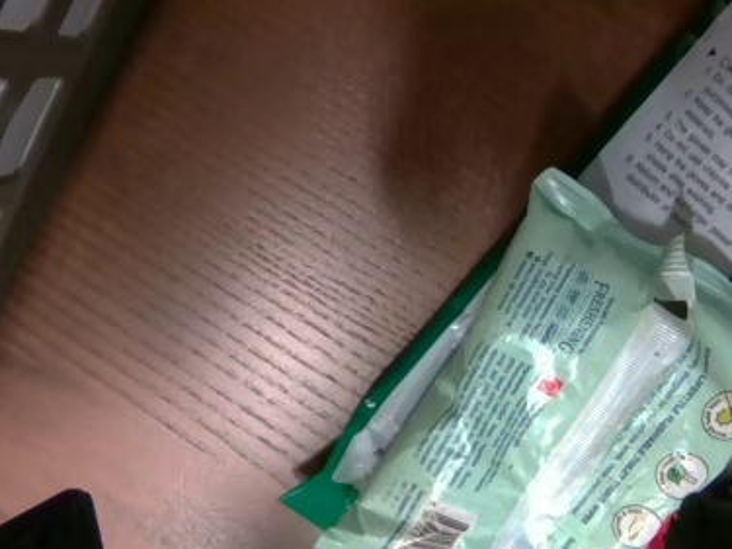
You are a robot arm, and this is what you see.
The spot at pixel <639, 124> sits 16.7 centimeters from the camera.
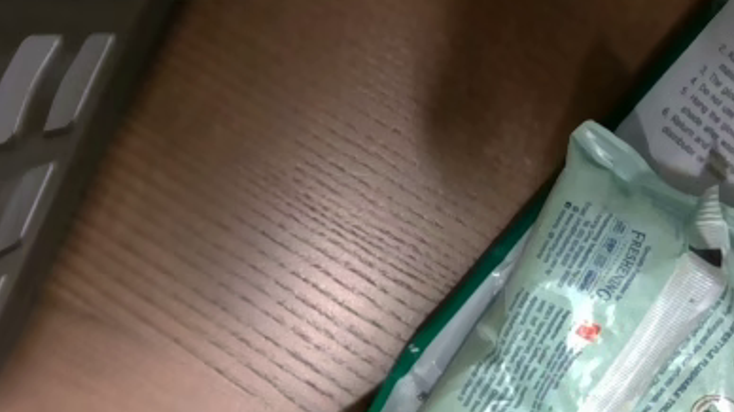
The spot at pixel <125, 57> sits 17.8 centimeters from the camera.
